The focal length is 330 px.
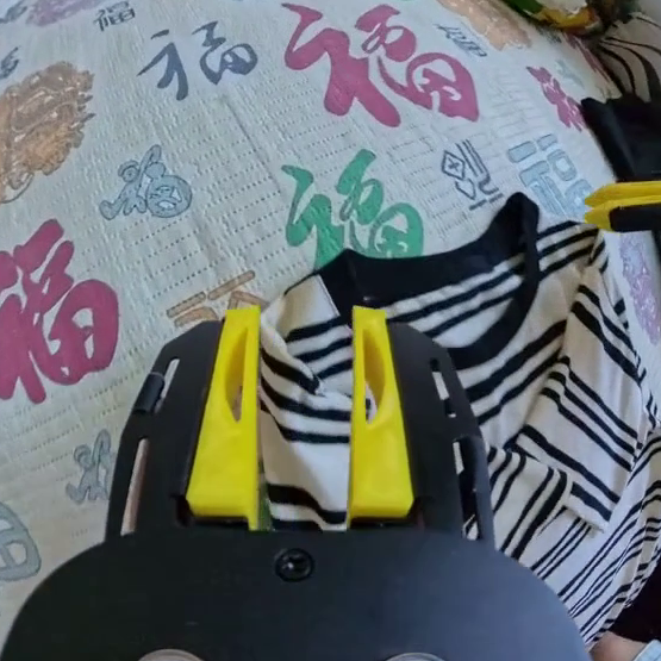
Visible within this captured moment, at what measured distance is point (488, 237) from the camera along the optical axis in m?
0.232

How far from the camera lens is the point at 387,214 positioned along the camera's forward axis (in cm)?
21.4

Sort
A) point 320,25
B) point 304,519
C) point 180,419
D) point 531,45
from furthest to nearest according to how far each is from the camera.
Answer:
point 531,45, point 320,25, point 304,519, point 180,419

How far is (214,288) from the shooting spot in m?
0.187

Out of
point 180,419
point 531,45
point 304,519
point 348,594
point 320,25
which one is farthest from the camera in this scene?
point 531,45

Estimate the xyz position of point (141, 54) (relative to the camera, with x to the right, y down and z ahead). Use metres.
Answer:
(-0.158, -0.233, 0.192)

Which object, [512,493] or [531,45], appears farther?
[531,45]

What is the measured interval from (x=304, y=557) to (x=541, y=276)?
0.855 feet

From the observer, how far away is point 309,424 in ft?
0.583

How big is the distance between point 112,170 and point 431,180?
230 millimetres

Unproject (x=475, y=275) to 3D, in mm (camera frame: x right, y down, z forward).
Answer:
(99, -36, 215)

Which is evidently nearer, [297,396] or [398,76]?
[297,396]

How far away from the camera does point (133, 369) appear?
0.173m

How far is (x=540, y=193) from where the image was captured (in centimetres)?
26.1

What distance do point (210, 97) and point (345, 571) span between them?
0.276 meters

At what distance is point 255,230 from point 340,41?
212 millimetres

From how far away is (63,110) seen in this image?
173mm

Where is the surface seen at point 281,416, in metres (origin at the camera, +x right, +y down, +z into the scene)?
(-0.025, 0.046, 0.173)

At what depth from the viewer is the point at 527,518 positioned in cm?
20.7

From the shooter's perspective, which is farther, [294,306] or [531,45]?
[531,45]

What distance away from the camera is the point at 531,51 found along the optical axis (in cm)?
32.4

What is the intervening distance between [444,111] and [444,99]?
1.7 centimetres

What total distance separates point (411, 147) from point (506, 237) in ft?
0.331
